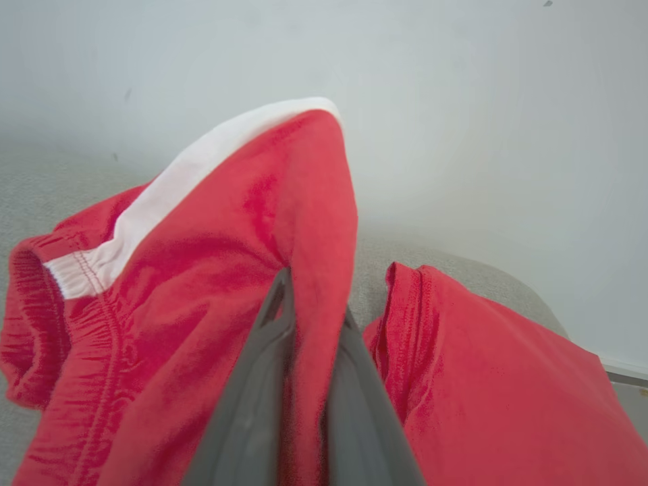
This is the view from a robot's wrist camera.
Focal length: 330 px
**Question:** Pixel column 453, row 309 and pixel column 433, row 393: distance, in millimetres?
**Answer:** 58

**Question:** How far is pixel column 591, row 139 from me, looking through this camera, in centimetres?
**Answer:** 37.0

